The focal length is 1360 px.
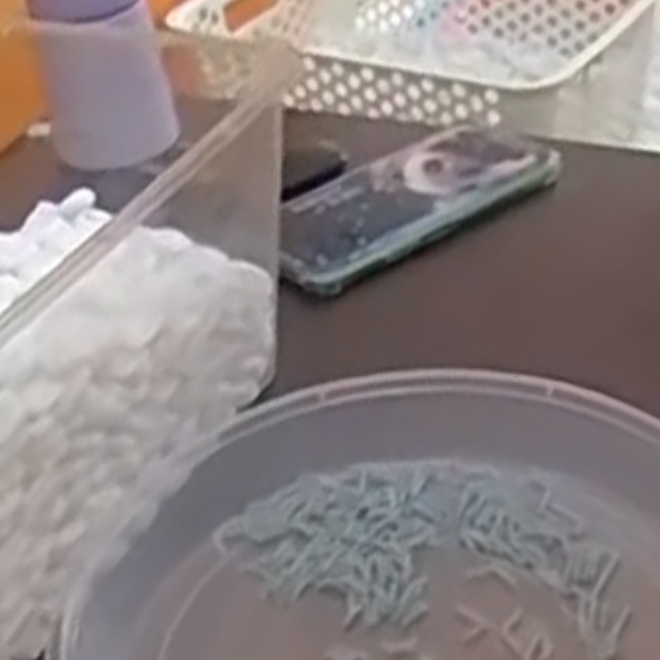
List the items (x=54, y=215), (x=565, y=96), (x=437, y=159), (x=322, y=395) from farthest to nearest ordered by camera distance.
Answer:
1. (x=565, y=96)
2. (x=437, y=159)
3. (x=54, y=215)
4. (x=322, y=395)

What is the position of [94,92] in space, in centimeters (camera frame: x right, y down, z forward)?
(-13.7, -13.8, 80.0)

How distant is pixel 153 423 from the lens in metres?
0.508

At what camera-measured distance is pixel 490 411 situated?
0.533 metres

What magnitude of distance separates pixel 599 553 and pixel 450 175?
0.287 meters

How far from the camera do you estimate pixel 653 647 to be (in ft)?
1.471

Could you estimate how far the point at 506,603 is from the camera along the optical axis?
0.476m

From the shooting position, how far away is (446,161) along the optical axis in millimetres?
734

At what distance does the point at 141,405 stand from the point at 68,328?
0.042 meters

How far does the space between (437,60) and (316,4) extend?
0.419 feet

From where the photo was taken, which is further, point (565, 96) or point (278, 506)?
point (565, 96)

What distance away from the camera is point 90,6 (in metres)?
0.767

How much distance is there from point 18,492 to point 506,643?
17.0cm

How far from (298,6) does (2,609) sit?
762 millimetres

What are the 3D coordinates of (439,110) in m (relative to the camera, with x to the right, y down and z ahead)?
(0.069, -0.139, 0.866)

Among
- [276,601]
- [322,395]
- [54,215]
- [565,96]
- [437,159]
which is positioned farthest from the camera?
[565,96]

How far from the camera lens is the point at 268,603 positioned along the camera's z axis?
1.588 ft

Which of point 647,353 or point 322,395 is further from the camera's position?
point 647,353

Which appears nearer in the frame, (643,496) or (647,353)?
(643,496)

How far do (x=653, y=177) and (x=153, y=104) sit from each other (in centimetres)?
29.2

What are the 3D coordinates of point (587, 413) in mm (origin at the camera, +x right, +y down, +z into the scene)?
(97, 31, 513)

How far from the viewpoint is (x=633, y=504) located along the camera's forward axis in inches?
19.83

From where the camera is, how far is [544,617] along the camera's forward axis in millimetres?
469
